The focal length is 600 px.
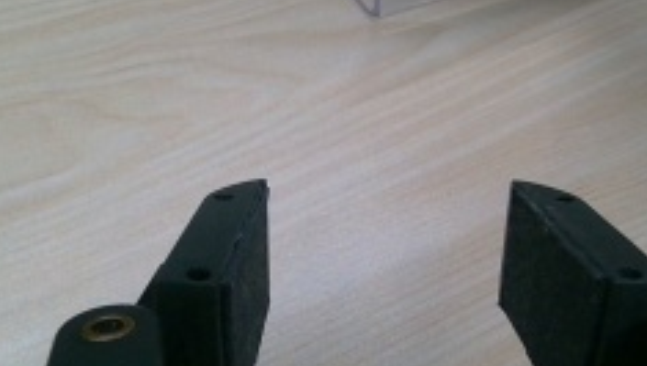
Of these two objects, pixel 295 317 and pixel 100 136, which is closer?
pixel 295 317

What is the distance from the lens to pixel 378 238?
0.529 feet

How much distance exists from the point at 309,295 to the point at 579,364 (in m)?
0.081

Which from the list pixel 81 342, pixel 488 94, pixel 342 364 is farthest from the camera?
pixel 488 94

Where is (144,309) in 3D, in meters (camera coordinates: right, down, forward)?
(-0.023, 0.016, 0.076)

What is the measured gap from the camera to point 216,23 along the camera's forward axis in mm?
205

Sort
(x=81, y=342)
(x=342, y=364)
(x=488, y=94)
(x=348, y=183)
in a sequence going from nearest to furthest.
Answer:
(x=81, y=342) < (x=342, y=364) < (x=348, y=183) < (x=488, y=94)

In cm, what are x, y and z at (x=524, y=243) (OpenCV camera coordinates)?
(3.4, 1.0, 9.8)

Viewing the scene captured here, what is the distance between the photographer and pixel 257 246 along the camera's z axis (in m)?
0.100

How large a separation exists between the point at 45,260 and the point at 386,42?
0.126m

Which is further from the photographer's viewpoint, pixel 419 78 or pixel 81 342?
pixel 419 78

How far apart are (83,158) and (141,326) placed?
0.109 meters

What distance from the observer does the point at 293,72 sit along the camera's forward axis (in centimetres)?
19.4

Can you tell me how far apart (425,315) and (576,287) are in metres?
0.073

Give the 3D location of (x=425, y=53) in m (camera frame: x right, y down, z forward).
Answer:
(0.035, -0.043, 0.205)

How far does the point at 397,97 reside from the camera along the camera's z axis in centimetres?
19.2

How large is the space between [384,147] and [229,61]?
2.26 inches

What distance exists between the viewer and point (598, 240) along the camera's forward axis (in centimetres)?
8.3

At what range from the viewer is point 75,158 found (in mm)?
169

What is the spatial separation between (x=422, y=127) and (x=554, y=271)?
10.3 cm

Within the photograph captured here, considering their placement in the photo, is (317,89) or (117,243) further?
(317,89)

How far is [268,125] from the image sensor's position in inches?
7.13

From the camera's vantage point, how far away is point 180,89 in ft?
0.613
